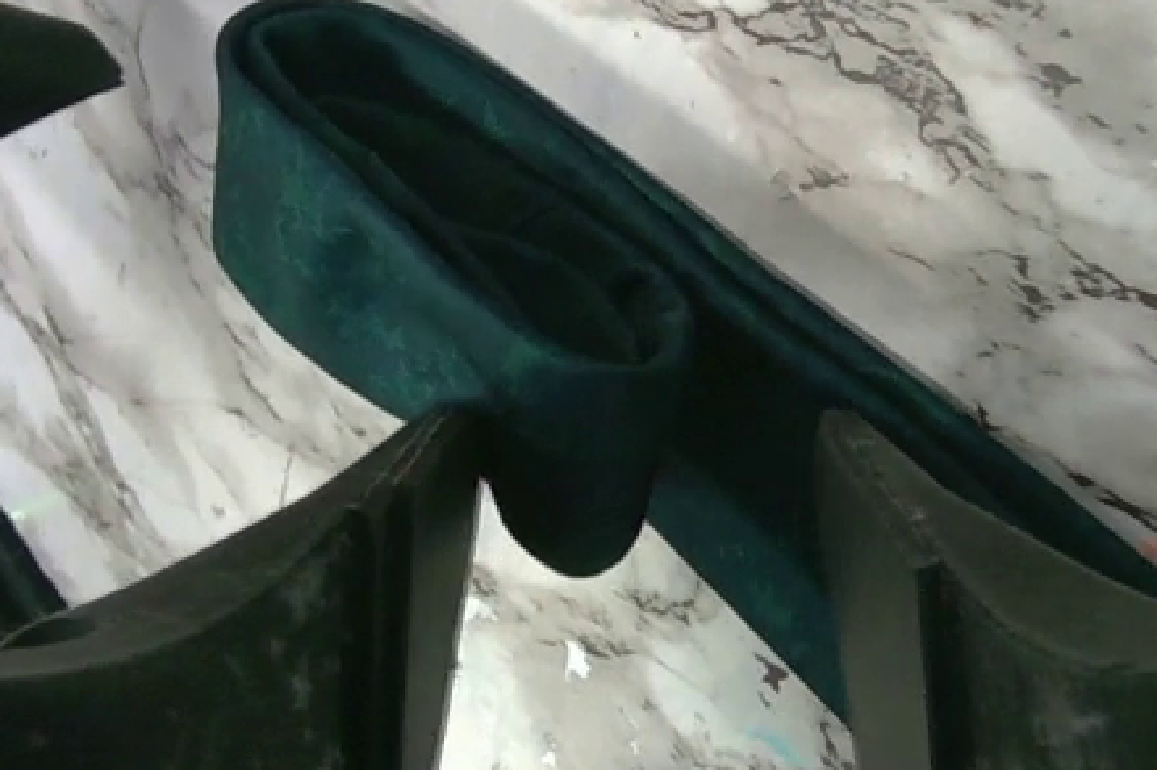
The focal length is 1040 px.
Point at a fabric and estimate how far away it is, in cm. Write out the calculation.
Pixel: (424, 227)
Edges: (536, 552), (756, 261)
Apparent size = √((756 − 536)² + (552 − 261)²) = 365 px
True size ≈ 5.5 cm
Depth = focal length × true size ÷ apparent size = 1040 × 5.5 ÷ 365 = 15.7 cm
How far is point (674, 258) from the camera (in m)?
0.162
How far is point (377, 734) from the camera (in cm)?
10.2
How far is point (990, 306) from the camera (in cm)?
14.0
